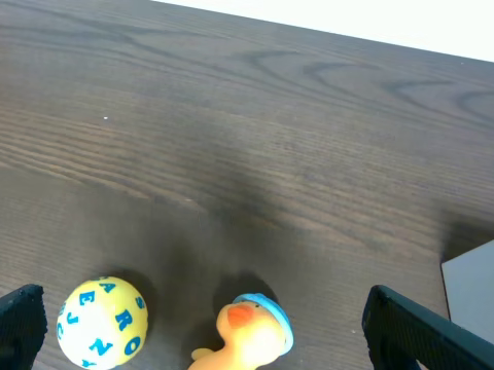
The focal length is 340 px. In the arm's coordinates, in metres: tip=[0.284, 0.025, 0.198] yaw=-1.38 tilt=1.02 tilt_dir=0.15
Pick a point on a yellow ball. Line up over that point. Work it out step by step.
Yellow ball: pixel (102, 317)
Spot straight below the gripper: (181, 363)
Gap right in the image: about -0.056 m
Gap up in the image: about 0.023 m
Image right, in the arm's axes = (cos(yaw), sin(yaw)) = (cos(-1.38), sin(-1.38)) = (0.190, -0.982)
Image up, in the arm's axes = (-sin(yaw), cos(yaw)) = (0.982, 0.190)
Move = gap right * image right + gap up * image up = -0.056 * (0.190, -0.982) + 0.023 * (0.982, 0.190) = (0.012, 0.059) m
Goal = tip + move = (0.284, 0.025) + (0.012, 0.059) = (0.296, 0.084) m
Length of the move = sqrt(0.012^2 + 0.059^2) = 0.060 m
Lined up before the move (within 0.02 m)? 0.060 >= 0.02, so no
